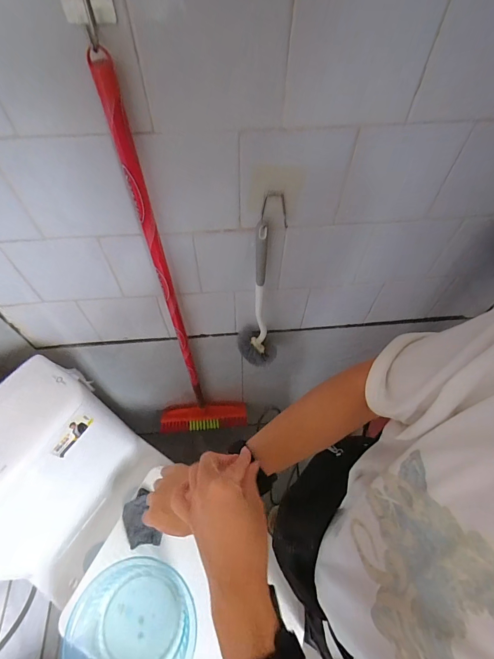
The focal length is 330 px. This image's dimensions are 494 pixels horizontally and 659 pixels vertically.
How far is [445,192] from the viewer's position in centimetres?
49.5

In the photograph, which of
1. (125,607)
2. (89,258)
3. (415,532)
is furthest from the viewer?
(125,607)

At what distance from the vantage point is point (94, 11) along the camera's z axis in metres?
0.296

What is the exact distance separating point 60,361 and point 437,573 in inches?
32.62

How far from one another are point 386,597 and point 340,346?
2.059 feet

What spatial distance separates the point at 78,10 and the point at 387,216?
45.2 centimetres

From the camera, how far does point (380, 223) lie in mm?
532

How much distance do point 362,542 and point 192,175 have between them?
1.554ft

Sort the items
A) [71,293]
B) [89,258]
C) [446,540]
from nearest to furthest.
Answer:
[446,540], [89,258], [71,293]

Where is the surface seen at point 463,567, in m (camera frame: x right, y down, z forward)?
(0.132, 0.145, 0.199)

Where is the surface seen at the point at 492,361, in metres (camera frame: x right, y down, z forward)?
(0.172, 0.022, 0.229)

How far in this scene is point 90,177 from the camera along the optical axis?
1.413ft

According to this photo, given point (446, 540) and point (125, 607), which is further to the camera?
point (125, 607)

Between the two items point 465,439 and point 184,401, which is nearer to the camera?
point 465,439

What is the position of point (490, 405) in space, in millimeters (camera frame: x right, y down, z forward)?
(169, 53, 226)

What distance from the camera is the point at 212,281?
61.8cm

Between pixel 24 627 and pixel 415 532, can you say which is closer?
pixel 415 532

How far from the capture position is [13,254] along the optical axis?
20.43 inches

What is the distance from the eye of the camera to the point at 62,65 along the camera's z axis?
32.9 cm

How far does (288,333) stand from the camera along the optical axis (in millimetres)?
797

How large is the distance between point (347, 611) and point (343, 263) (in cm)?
49.6

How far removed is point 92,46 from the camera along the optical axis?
0.300 meters

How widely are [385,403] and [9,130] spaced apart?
1.641 ft
